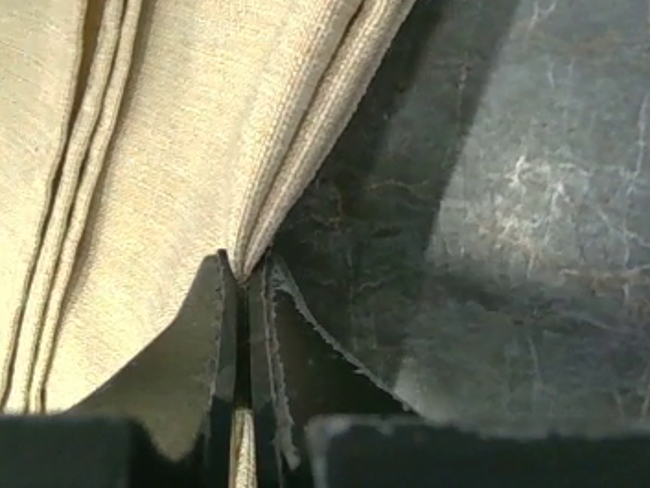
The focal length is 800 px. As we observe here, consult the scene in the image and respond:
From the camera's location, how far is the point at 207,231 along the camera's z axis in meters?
0.175

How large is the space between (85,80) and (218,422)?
142 mm

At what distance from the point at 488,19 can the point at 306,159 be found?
0.041 meters

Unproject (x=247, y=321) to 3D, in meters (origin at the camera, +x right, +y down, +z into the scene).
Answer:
(-0.011, 0.011, 0.114)

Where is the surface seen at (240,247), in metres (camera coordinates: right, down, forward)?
(-0.015, 0.000, 0.141)

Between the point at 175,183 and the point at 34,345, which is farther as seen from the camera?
the point at 34,345

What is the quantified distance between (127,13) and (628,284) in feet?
0.410

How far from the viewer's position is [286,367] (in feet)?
0.306

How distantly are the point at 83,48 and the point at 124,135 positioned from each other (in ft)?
0.087

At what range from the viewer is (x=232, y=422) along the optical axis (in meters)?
0.076

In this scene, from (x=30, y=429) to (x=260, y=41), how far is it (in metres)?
0.139

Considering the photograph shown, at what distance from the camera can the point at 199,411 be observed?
0.258 ft

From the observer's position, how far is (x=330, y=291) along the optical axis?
0.166 metres

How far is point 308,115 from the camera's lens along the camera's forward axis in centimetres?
14.7

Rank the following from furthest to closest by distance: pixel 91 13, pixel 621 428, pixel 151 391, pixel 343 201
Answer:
pixel 91 13 → pixel 343 201 → pixel 621 428 → pixel 151 391

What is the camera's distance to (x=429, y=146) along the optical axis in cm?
15.2

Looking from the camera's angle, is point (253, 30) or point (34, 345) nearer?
point (253, 30)

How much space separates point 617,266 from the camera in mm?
133

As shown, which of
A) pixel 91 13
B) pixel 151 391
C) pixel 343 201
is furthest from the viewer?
pixel 91 13

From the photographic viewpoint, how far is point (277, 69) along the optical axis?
0.468 feet

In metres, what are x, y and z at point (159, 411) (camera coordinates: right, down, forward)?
(-0.016, 0.016, 0.079)

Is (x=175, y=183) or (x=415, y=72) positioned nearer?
(x=415, y=72)
